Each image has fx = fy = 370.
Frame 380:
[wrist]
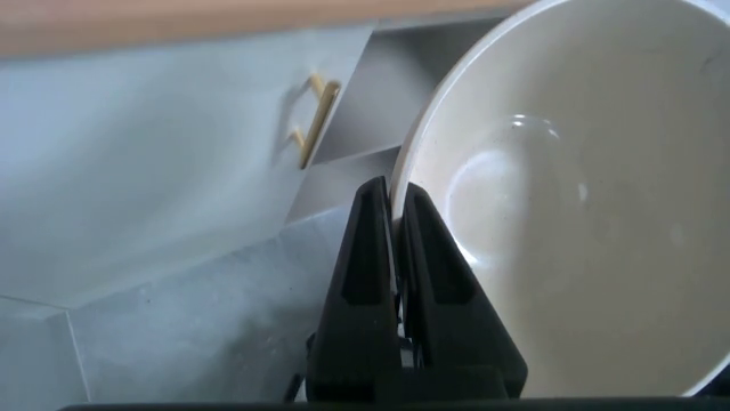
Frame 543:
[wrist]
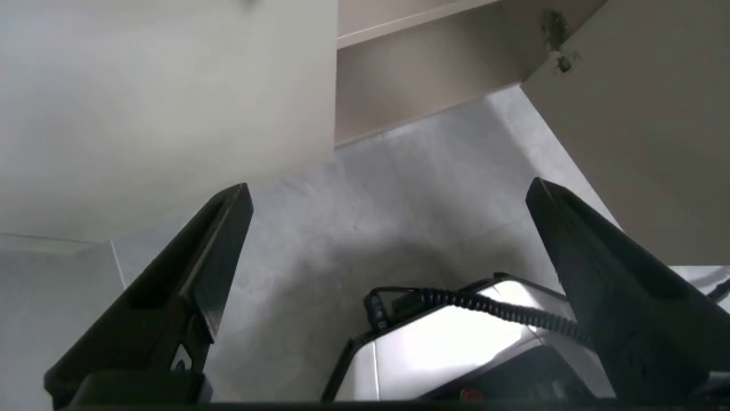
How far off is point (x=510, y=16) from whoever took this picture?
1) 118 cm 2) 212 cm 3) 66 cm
3
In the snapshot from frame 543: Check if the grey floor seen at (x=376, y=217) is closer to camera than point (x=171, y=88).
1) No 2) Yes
1
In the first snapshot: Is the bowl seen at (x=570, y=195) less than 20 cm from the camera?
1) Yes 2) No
1
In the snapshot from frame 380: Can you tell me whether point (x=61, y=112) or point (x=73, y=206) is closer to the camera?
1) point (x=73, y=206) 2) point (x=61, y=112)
2
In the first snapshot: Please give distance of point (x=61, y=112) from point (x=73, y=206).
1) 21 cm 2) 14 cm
2
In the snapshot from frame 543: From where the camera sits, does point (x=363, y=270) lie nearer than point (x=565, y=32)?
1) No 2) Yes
1
